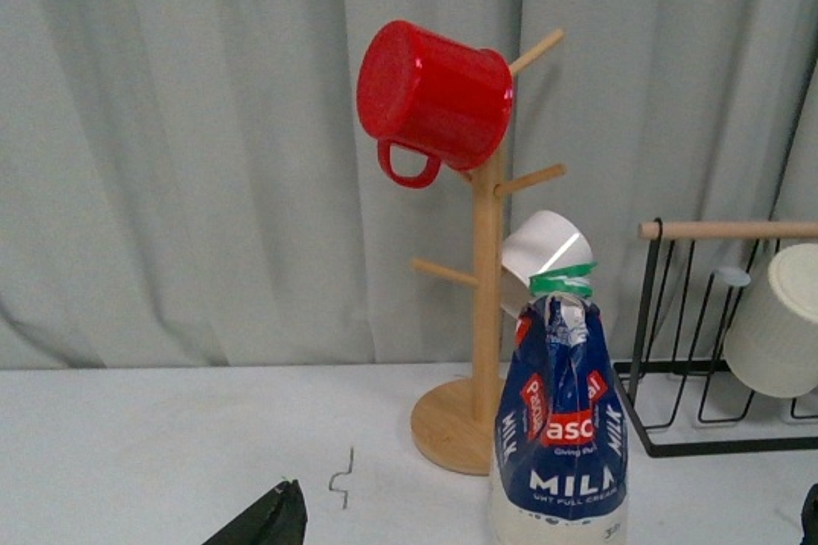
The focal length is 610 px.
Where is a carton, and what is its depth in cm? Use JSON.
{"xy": [561, 487], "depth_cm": 27.7}
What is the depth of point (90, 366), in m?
0.608
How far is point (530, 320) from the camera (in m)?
0.300
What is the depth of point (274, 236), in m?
0.515
